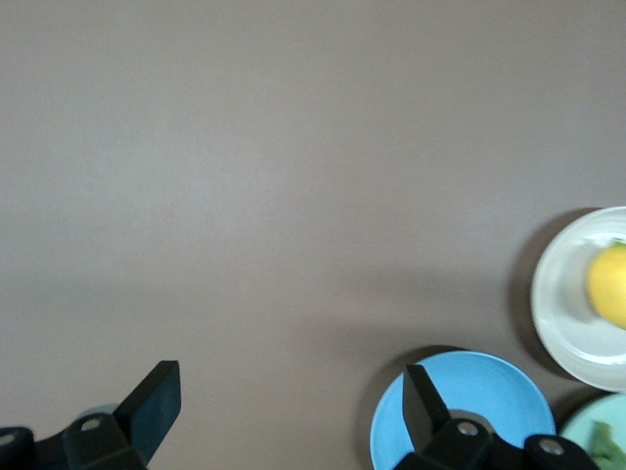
**Question:** In this wrist-cam shot, is the small oval bright yellow lemon on the left or the right side of the fingers?
**Answer:** right

**Question:** the depth at the small oval bright yellow lemon (inches)? Round it.
**Answer:** 16 in

